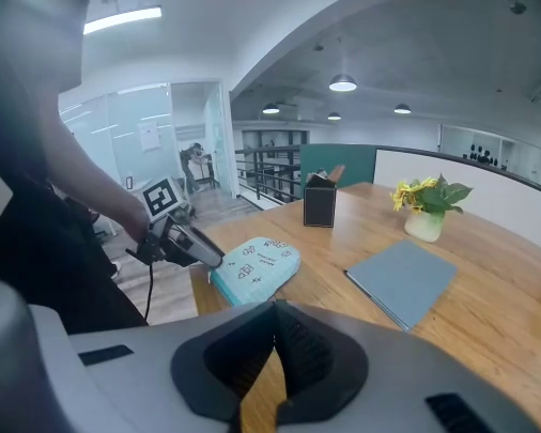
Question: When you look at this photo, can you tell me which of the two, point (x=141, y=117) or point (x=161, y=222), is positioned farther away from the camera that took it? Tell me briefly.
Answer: Point (x=141, y=117).

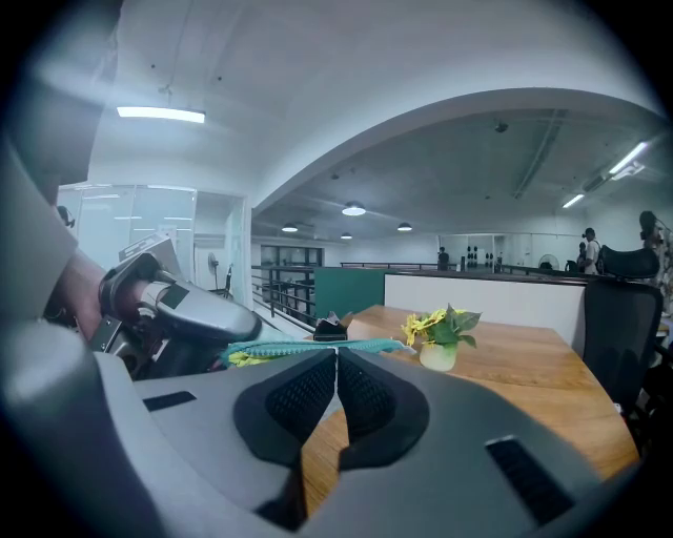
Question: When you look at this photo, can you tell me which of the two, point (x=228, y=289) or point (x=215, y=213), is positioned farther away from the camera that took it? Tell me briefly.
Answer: Point (x=228, y=289).

